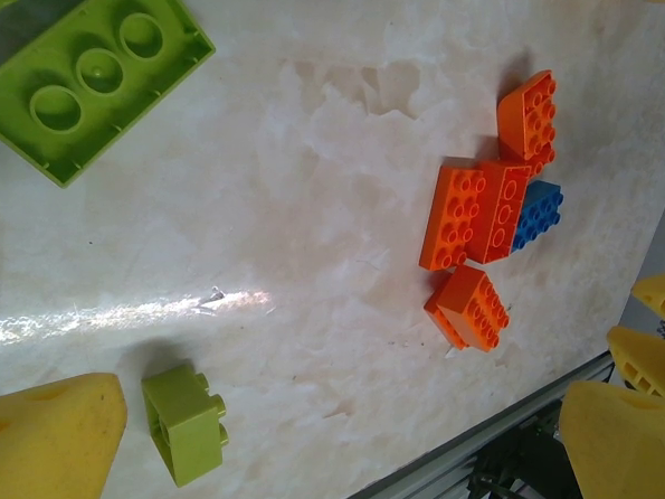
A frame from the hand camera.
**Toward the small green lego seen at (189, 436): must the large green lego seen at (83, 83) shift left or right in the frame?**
Right.

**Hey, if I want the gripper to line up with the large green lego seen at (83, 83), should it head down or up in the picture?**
Up.

